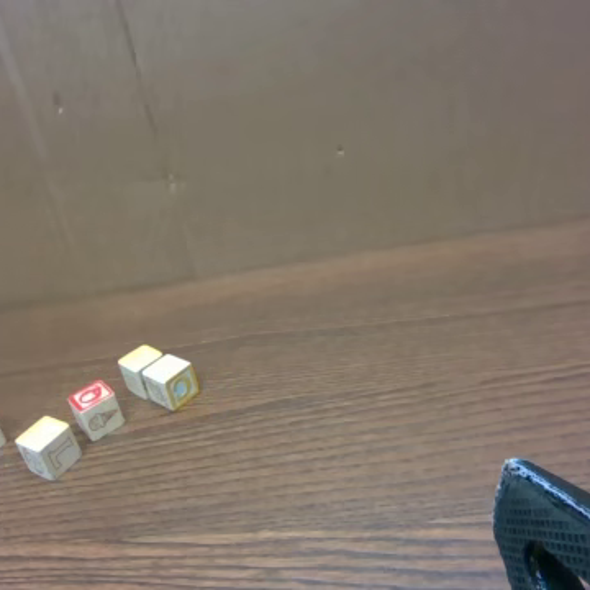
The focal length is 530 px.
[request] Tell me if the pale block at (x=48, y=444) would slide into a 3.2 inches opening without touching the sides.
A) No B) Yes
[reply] B
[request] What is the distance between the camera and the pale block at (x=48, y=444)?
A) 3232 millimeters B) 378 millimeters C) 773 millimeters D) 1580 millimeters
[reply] B
